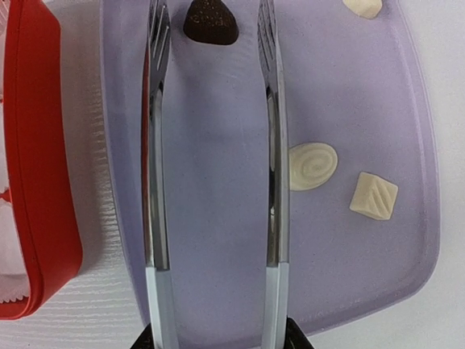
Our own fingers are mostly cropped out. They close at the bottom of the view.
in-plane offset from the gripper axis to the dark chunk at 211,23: Left 0.3 cm / up 11.4 cm
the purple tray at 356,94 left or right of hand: Right
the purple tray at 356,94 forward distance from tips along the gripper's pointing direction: 11.5 cm
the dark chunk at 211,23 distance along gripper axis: 10.6 cm
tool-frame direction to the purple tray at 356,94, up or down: Up
